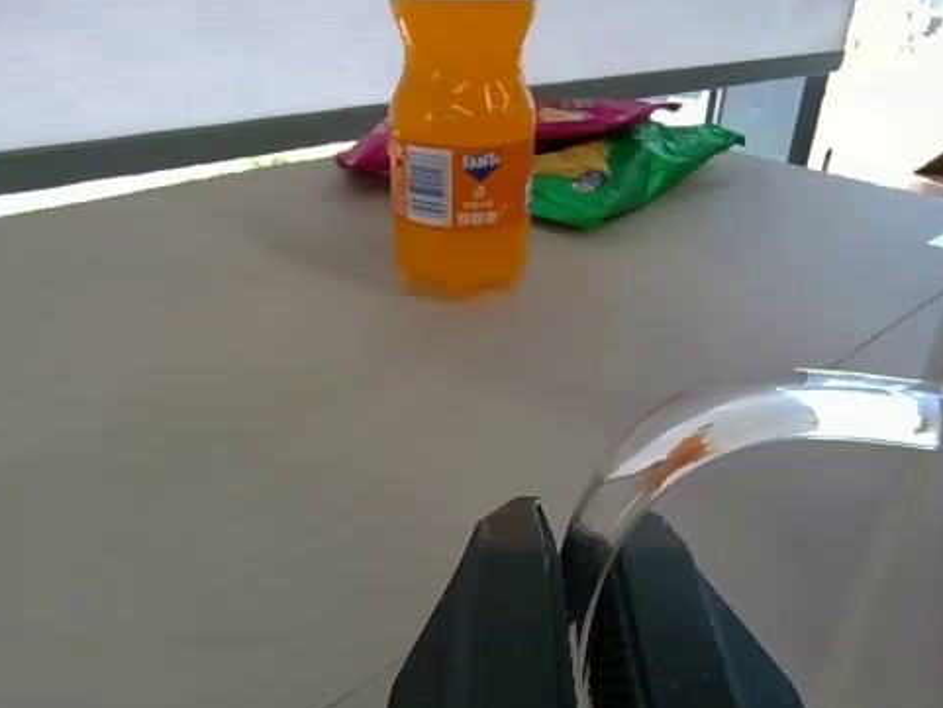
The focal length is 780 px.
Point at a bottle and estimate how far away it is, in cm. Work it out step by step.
Location: (463, 108)
Edges: (391, 139), (532, 139)
Apparent size = 532 - 391 = 141 px
Real size ≈ 6.0 cm
Depth = focal length · real size / apparent size = 780 · 6.0 / 141 = 33.2 cm
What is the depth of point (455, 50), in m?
0.31
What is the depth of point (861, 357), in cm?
31.2
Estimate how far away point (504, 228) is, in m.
0.34
